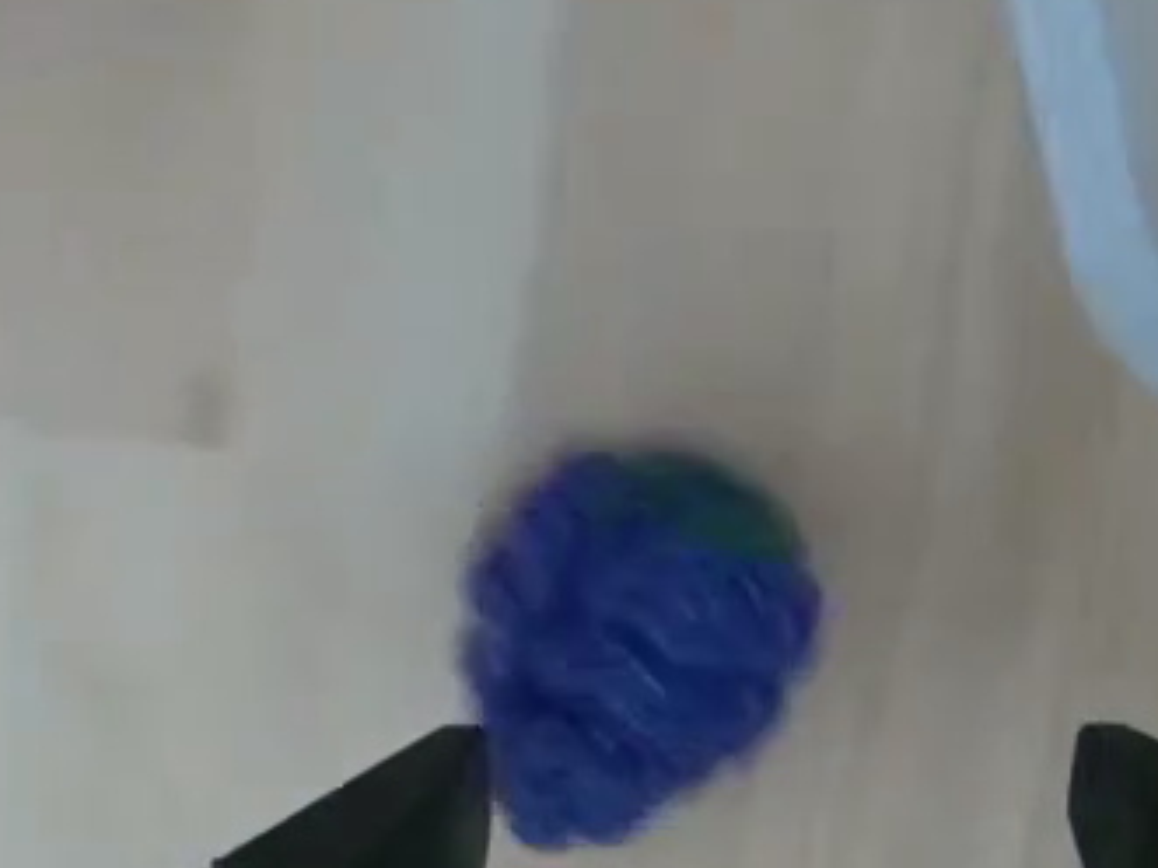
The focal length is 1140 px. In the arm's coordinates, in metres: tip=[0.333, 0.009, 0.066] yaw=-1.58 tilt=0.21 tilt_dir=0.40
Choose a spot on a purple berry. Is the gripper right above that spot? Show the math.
Purple berry: at (624, 649)
Spot straight below the gripper: (792, 666)
Offset right in the picture ≈ -0.023 m
Offset up in the picture ≈ 0.003 m
Picture right, in the arm's axes = (cos(yaw), sin(yaw)) = (cos(-1.58), sin(-1.58)) = (-0.009, -1.000)
Picture up, in the arm's axes = (-sin(yaw), cos(yaw)) = (1.000, -0.009)
Move = offset right * picture right + offset up * picture up = -0.023 * (-0.009, -1.000) + 0.003 * (1.000, -0.009) = (0.003, 0.023) m
Goal = tip + move = (0.333, 0.009) + (0.003, 0.023) = (0.336, 0.032) m
Length of the move = sqrt(0.003^2 + 0.023^2) = 0.023 m
Lined up (within 0.02 m)? 0.023 >= 0.02, so no
